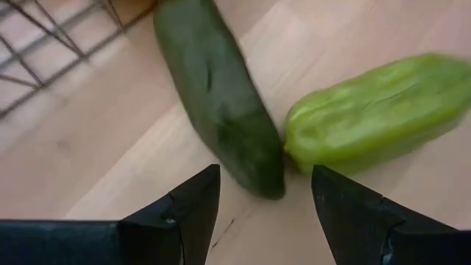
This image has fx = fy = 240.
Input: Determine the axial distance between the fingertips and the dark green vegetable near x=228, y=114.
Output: 2.0 cm
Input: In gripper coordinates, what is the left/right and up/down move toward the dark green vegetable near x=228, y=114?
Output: 1.5 cm left, 2.4 cm up
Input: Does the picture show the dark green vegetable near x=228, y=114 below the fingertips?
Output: no
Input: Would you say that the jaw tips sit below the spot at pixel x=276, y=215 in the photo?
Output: no
